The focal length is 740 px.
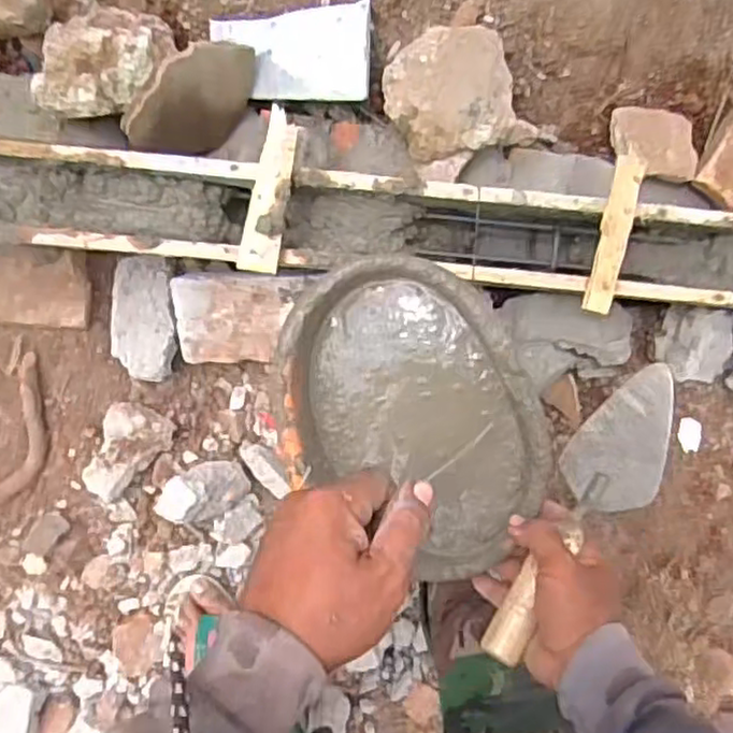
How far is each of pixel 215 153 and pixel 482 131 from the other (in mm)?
342

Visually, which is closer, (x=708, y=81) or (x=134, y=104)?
(x=134, y=104)

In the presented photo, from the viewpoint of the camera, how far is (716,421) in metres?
1.152

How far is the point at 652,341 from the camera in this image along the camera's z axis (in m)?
1.062

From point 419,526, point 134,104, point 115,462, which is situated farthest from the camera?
point 115,462

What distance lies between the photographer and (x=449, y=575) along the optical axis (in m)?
0.631

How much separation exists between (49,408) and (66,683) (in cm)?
38.8

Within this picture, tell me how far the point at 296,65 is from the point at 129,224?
1.004 ft

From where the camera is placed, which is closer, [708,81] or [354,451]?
[354,451]

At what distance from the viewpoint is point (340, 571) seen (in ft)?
1.266

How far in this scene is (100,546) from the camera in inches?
39.39

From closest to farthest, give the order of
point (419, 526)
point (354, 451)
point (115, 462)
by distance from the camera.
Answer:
1. point (419, 526)
2. point (354, 451)
3. point (115, 462)

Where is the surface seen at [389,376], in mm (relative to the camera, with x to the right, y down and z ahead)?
(20, 9, 639)

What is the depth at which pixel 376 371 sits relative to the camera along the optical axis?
64.0 centimetres

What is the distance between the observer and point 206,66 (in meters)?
0.868

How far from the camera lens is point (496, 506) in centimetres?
62.9

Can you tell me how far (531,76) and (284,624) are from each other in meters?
0.874

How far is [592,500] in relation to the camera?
63.9 centimetres

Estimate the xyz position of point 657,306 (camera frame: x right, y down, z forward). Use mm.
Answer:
(423, -87, 1070)

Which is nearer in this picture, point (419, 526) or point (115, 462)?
point (419, 526)

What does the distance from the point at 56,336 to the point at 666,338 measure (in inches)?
32.37

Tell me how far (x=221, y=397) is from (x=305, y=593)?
660mm

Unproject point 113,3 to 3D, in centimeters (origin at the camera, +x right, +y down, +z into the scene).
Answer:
(-33.0, -47.3, 95.8)
